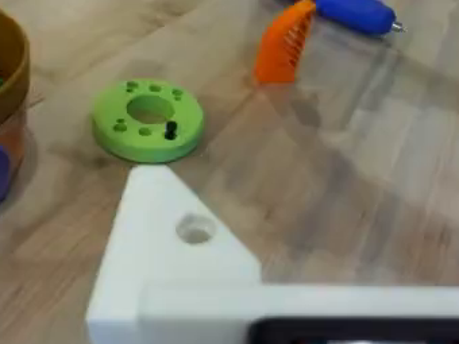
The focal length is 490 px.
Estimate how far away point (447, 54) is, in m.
0.652
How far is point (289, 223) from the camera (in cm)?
36.2
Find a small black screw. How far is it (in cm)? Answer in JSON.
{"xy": [170, 135], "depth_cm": 37.6}
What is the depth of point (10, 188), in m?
0.328
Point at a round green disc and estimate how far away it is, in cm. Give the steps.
Pixel: (149, 119)
Endpoints: (93, 121), (203, 121)
Apparent span = 203 − 93 = 110 px
Physical span ≈ 8.4 cm
Depth = focal length × physical span / apparent span = 490 × 8.4 / 110 = 37.4 cm
